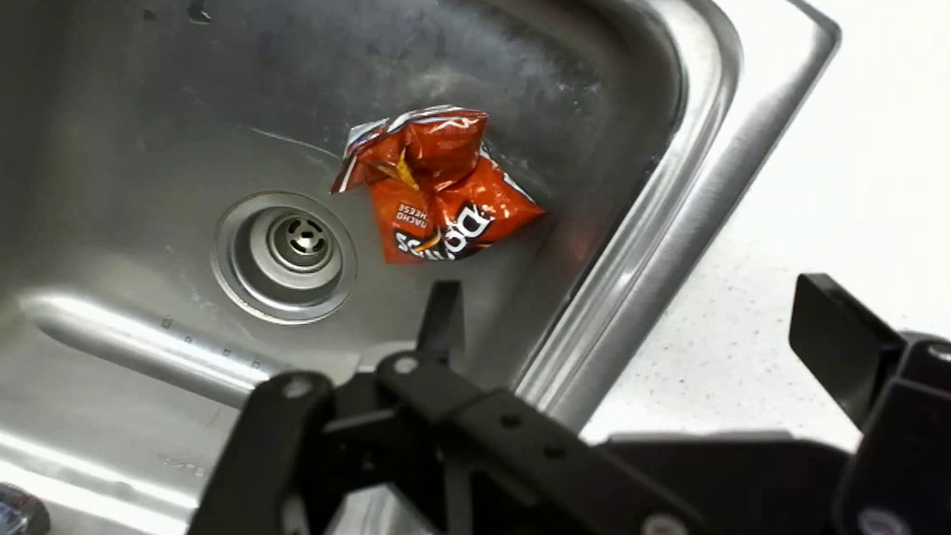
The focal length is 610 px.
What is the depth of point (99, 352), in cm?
48.2
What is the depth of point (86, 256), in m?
0.478
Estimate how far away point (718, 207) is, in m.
0.336
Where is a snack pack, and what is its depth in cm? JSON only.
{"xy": [452, 204], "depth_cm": 42.2}
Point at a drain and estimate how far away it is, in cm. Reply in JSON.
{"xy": [284, 261], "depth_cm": 53.3}
